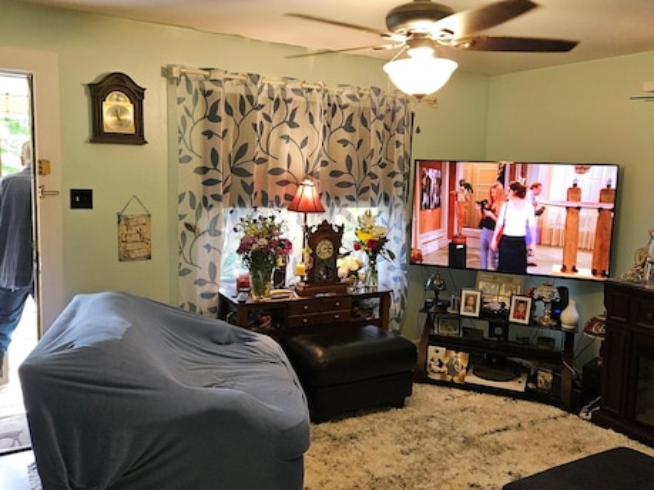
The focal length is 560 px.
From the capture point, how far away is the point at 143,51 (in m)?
3.33

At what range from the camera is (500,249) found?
3.88 metres

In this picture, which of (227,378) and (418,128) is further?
(418,128)

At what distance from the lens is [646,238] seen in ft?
11.9

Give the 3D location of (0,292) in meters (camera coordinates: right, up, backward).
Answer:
(-2.01, -0.29, -3.54)

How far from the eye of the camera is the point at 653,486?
1.89 metres

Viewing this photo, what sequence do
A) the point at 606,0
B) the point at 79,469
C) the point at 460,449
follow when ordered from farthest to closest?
1. the point at 460,449
2. the point at 606,0
3. the point at 79,469

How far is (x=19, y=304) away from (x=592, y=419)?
3.61 metres

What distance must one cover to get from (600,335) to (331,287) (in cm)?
176

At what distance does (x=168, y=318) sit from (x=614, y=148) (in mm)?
3135

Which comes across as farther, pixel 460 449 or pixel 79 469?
pixel 460 449

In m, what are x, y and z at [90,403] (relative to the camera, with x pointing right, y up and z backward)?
(-0.85, -0.57, -2.06)

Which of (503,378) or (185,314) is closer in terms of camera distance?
(185,314)

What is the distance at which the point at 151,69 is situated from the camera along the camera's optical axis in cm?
337

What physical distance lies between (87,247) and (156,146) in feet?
2.36

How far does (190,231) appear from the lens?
3.55m

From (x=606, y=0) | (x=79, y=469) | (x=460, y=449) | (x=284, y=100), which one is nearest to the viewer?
(x=79, y=469)

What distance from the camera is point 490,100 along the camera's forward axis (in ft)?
15.3

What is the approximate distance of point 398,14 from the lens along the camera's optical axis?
2.03m

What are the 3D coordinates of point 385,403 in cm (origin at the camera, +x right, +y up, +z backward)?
(37, -99, -350)

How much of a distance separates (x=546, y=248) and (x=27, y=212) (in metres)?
3.34

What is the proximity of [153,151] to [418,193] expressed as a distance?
1.88 m

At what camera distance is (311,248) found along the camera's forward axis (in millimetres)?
3673
